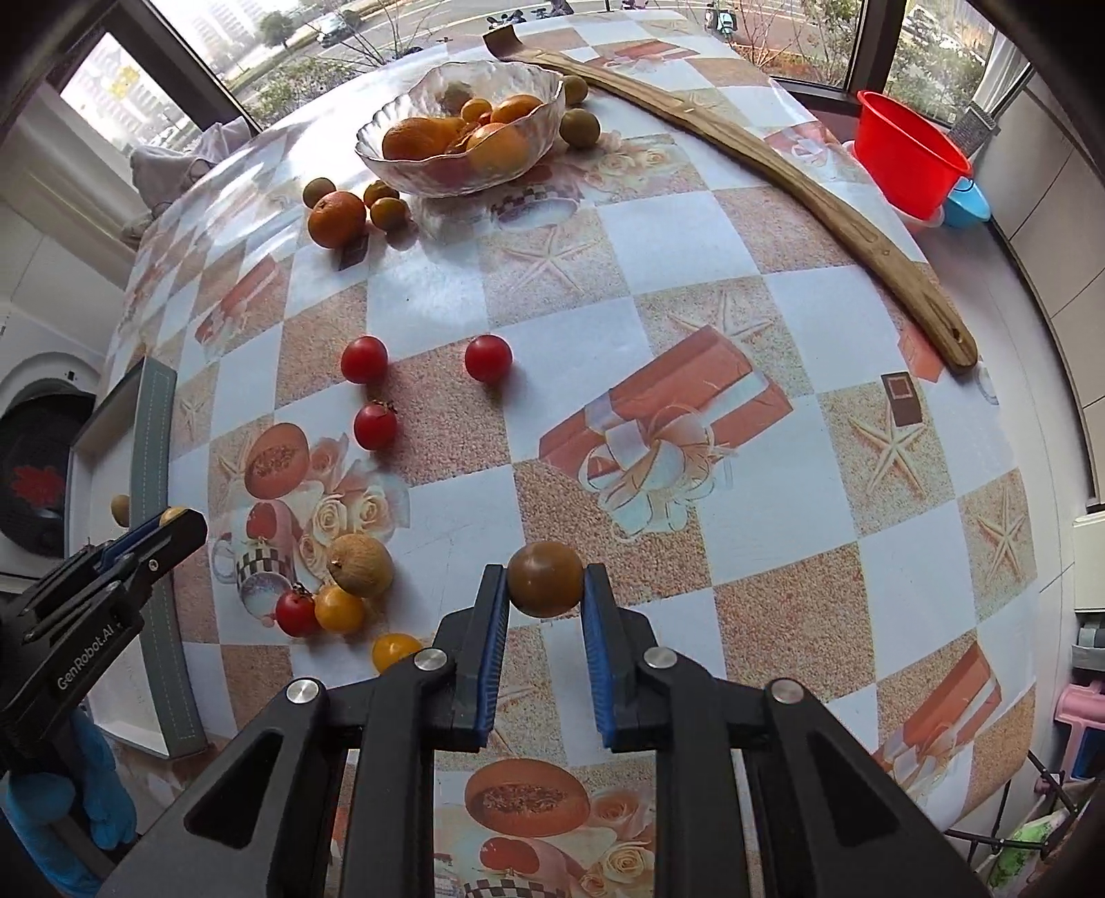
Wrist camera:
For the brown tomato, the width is 0.021 m.
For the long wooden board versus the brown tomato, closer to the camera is the brown tomato.
